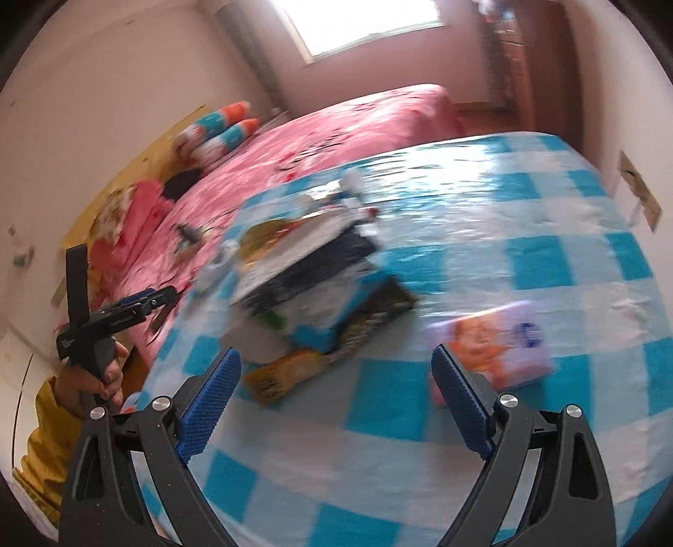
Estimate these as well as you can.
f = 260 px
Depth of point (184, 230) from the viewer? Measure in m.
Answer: 0.716
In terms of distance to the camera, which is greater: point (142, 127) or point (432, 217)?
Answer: point (142, 127)
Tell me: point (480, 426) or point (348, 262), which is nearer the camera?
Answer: point (480, 426)
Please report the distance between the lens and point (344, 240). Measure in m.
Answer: 0.184
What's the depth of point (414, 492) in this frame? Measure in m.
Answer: 0.110
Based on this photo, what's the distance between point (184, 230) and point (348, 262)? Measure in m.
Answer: 0.738
